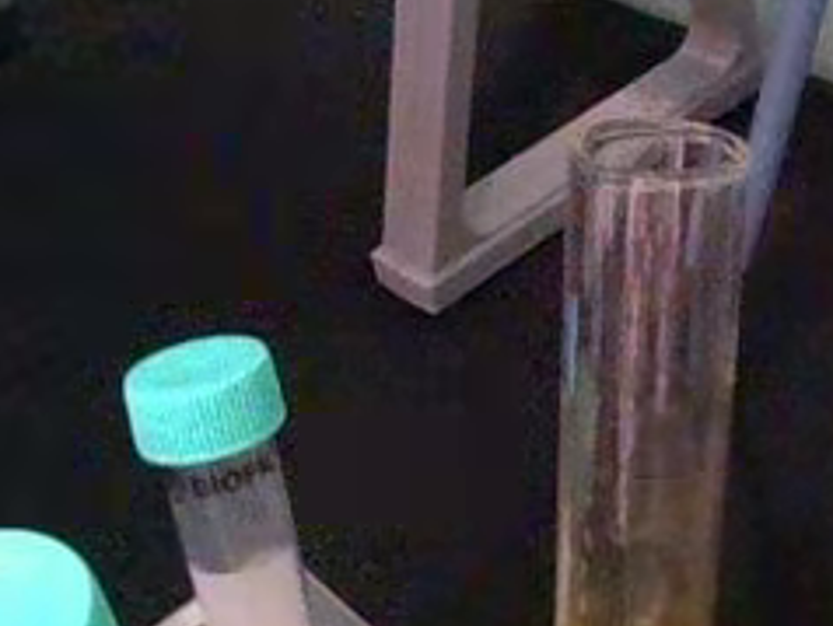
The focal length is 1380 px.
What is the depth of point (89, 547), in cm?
33.1
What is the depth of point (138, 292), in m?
0.408
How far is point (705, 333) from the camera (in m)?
0.137
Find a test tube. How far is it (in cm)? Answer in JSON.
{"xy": [652, 229], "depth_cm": 13.0}
